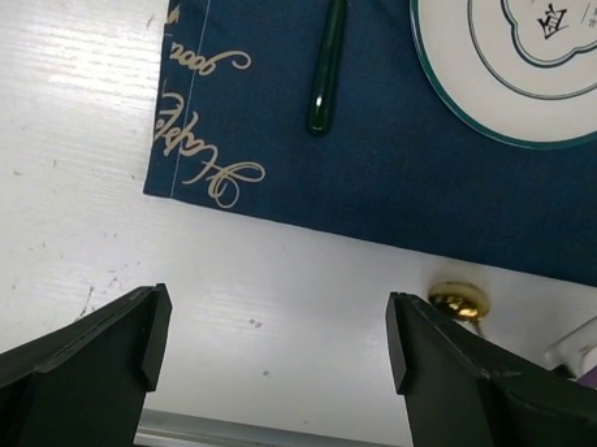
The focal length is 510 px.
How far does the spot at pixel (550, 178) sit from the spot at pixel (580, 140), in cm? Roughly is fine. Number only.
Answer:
3
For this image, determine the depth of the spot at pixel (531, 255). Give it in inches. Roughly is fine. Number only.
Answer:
14
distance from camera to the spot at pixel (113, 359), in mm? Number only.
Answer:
114
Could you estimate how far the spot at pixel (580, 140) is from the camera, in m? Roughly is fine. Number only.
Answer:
0.34
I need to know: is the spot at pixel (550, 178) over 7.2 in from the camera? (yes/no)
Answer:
yes
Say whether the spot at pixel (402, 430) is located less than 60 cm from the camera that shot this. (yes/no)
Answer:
yes
